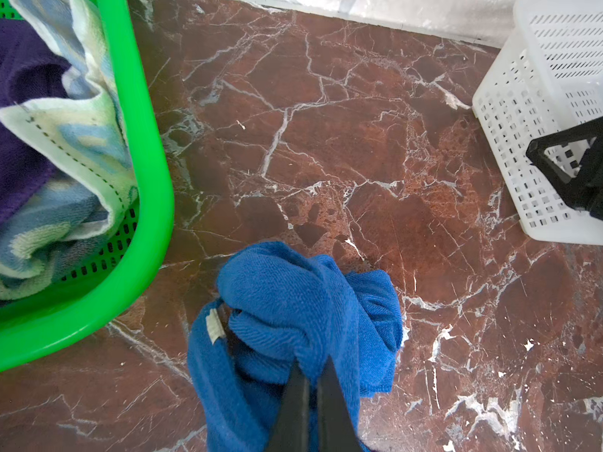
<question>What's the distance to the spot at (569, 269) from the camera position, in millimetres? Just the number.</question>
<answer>302</answer>
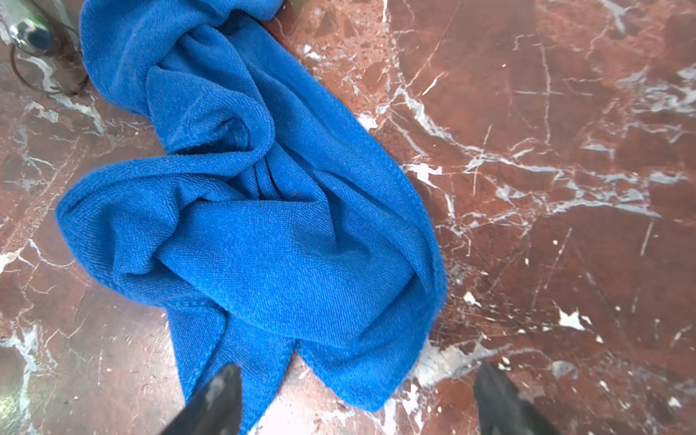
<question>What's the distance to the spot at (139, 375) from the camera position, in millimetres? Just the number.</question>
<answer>203</answer>
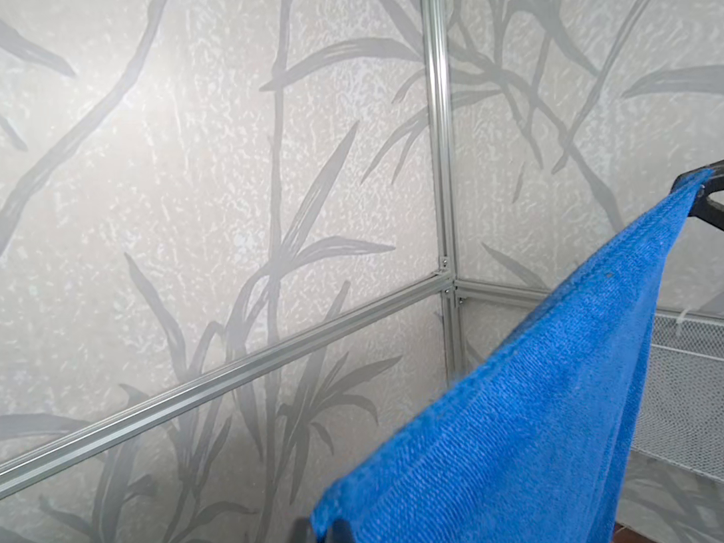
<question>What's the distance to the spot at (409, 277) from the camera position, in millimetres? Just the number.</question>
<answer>970</answer>
